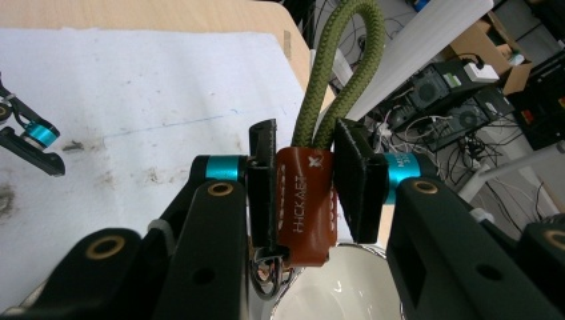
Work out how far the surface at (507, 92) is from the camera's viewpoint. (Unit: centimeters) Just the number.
200.9
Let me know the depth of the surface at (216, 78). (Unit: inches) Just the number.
14.4
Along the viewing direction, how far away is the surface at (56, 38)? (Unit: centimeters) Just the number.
30.1
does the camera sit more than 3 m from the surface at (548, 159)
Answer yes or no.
no
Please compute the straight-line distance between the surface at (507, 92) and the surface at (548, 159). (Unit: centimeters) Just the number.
93.1
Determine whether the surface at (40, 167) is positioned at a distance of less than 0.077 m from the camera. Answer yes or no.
no
